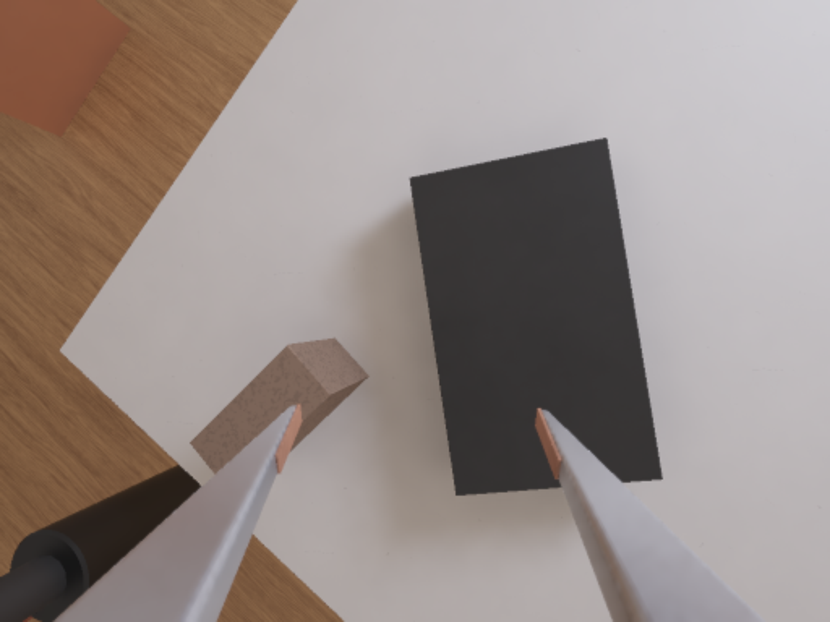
Query: Is the point at x=788, y=316 at a distance of less than 150 millimeters from the tips of the gripper fingers? True or false?
Result: False
Query: Tell me the sideways offset of the point at x=564, y=541 relative to the end effector. Use millimeters. No need to be exact. Reply in plain English.
Result: 119 millimeters right to line up with the point at x=564, y=541.
Query: Lateral offset direction of the box at x=534, y=316 relative to the TCP: left or right? Reply in plain English.
Result: Right, judging by the image.
